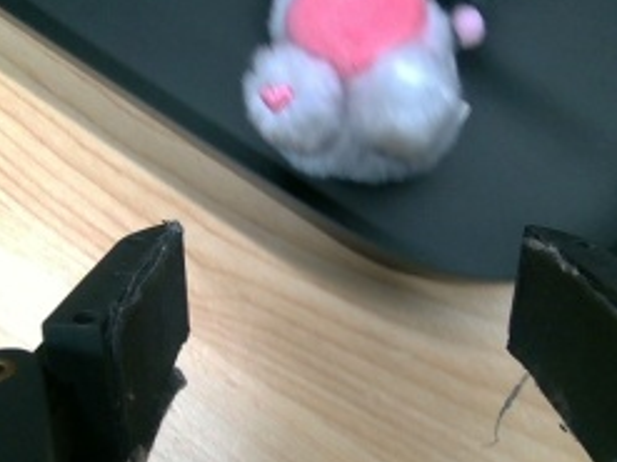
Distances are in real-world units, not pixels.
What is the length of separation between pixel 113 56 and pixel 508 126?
0.13 meters

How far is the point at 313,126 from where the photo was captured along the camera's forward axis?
0.13 metres

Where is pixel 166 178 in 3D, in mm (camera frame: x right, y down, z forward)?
(-45, -16, 171)

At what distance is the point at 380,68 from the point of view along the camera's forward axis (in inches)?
4.65

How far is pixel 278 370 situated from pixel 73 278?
6.9cm

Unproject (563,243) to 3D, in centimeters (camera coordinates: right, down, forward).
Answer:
(4.3, 0.2, 9.2)

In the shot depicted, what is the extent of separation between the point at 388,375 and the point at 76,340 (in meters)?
0.11

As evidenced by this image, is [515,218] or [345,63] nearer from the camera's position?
[345,63]

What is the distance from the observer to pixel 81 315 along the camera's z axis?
2.71 inches

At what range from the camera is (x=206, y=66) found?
0.17 meters

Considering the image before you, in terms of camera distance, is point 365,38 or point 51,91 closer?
point 365,38

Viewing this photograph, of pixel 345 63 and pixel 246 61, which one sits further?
pixel 246 61

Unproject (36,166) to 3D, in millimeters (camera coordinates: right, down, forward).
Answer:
(-87, -21, 172)

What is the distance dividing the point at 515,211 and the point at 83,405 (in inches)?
5.38

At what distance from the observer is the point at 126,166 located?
17.2 centimetres

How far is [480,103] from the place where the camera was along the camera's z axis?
0.561ft

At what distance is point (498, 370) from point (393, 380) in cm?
3.1

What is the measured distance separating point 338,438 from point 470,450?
39mm

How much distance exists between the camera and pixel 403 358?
16.2 centimetres

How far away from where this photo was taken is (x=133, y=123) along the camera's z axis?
0.570 feet

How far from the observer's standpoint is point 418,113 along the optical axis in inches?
4.52
